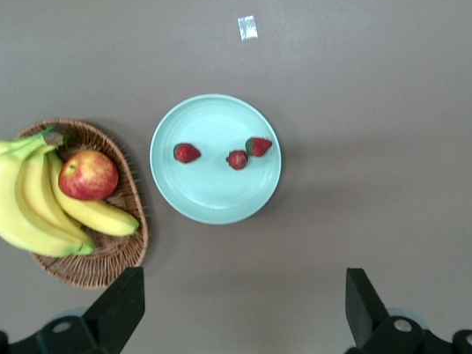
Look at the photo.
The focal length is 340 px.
> how far ahead of the gripper tips is the pale mint plate at [205, 190] along its axis
No need to be exact. Tell me briefly.
Still 37 centimetres.
> To get the tool pointing straight at the small red strawberry at [236, 159], which way do I go and by how much? No need to be exact. Answer in a sentence.
Move 4 centimetres to the left and 1 centimetre up to align with the small red strawberry at [236, 159].
> Is the pale mint plate at [205, 190] leftward or rightward of the gripper? Tell me briefly.
Left for the pale mint plate at [205, 190].
> Ignoring left-right and up-down, how far ahead of the fingers along the gripper's axis is the small red strawberry at [236, 159]? No need to be exact. Tell me briefly.
34 centimetres or so.
